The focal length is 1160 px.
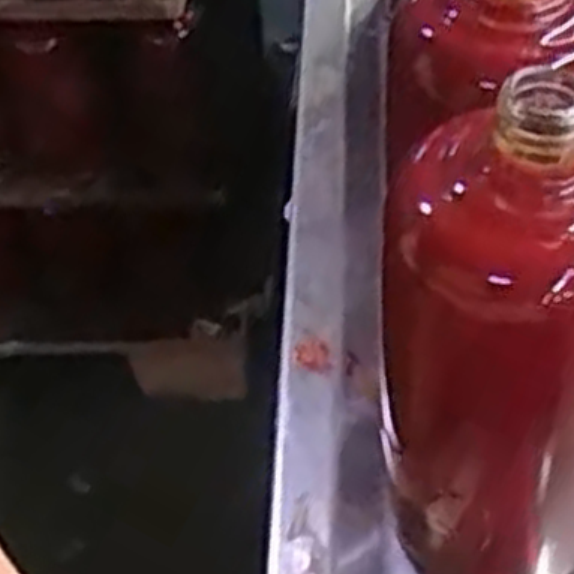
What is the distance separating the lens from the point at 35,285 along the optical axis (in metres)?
1.363

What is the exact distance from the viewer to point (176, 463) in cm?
137.3

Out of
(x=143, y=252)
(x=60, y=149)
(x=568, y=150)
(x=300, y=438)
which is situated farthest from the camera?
(x=143, y=252)

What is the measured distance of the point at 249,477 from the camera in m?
1.350

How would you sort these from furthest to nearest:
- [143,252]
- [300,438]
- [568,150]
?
1. [143,252]
2. [300,438]
3. [568,150]

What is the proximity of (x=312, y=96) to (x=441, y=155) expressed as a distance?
293mm

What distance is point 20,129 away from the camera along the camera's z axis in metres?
1.162

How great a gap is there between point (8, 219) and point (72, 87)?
0.245 meters

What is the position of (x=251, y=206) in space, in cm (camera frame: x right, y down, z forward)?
(-3.8, -8.7, 127.2)

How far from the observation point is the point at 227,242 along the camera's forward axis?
130.5cm

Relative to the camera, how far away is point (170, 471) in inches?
54.15

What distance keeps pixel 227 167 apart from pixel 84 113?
168 mm

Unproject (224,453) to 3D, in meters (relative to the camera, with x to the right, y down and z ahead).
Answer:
(-0.072, 0.193, 1.356)

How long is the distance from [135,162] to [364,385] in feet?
2.454

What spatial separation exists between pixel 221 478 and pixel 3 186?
41.8 centimetres

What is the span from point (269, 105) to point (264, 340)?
264 millimetres

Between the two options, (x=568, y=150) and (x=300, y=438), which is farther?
(x=300, y=438)

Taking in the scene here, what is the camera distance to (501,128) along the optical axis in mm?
303

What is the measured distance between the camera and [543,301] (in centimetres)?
30.3

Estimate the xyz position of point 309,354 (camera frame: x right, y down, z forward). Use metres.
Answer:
(0.009, 0.028, 0.483)

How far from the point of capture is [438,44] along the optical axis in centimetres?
37.6

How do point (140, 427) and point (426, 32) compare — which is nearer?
point (426, 32)
